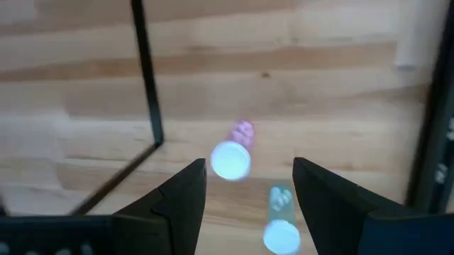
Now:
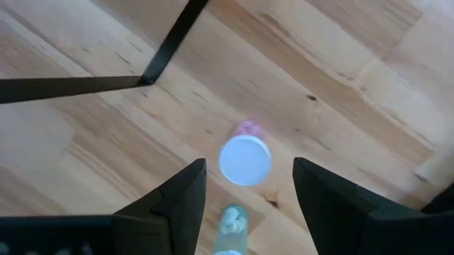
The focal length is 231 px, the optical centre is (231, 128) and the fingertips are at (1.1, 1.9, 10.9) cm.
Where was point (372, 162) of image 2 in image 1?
[352, 85]
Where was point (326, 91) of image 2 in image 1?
[271, 62]
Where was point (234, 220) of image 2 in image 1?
[278, 196]
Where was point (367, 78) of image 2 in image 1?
[292, 30]
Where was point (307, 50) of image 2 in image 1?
[235, 47]
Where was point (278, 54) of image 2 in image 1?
[219, 65]
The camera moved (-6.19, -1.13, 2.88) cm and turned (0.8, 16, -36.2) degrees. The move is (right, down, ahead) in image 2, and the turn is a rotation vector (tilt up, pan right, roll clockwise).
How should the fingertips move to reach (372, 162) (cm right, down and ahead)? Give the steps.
Same point in image 1: (352, 85)
Lens distortion: small
With the camera's turn undone = (352, 85) rotated by (-0.8, -16, 36.2) degrees = (283, 145)
Shift in x = 283 - 372 = -89 px
Pixels from centre = 283 - 231 = 52 px
Depth = (focal length × move right - pixels from centre × move ahead) / shift = (231 × (-6.19) - 52 × 2.88) / (-89) = (-1429.89 - 149.76) / (-89) = -1579.65 / (-89) = 17.7 cm
Right of the camera = (x - centre x) × depth / focal length = (372 - 231) × 17.7 / 231 = 10.8 cm
Down from the camera = (y - centre y) × depth / focal length = (162 - 128) × 17.7 / 231 = 2.6 cm
Offset = (right, down, depth) - fingertips = (10.8, 2.6, 17.7) - (1.1, 1.9, 10.9) = (9.7, 0.7, 6.8) cm
If I closed now, would that point be between the fingertips? no
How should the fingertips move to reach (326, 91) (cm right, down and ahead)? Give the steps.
Same point in image 1: (271, 62)
Lens distortion: small
With the camera's turn undone = (271, 62) rotated by (-0.8, -16, 36.2) degrees = (239, 83)
Shift in x = 239 - 326 = -87 px
Pixels from centre = 239 - 231 = 8 px
Depth = (focal length × move right - pixels from centre × move ahead) / shift = (231 × (-6.19) - 8 × 2.88) / (-87) = (-1429.89 - 23.04) / (-87) = -1452.93 / (-87) = 16.7 cm
Right of the camera = (x - centre x) × depth / focal length = (326 - 231) × 16.7 / 231 = 6.9 cm
Down from the camera = (y - centre y) × depth / focal length = (91 - 128) × 16.7 / 231 = -2.7 cm
Offset = (right, down, depth) - fingertips = (6.9, -2.7, 16.7) - (1.1, 1.9, 10.9) = (5.8, -4.6, 5.8) cm
If I closed now, would that point be between the fingertips? no
